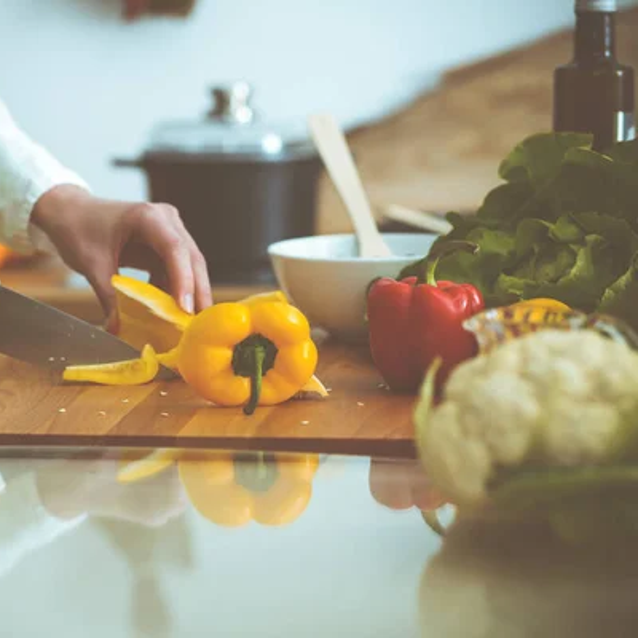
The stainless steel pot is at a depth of 2.13 metres.
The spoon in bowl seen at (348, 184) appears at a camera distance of 1.76 metres.
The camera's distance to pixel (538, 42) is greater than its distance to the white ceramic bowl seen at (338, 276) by 1.08 metres.
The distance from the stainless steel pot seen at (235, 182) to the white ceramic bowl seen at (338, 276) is 0.52 metres.
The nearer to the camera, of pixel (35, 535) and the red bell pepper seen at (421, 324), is pixel (35, 535).
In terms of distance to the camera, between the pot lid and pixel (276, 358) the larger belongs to the pot lid.
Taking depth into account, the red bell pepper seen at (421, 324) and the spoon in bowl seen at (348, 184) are 0.30 metres apart.
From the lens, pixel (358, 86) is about 2.74 metres away.
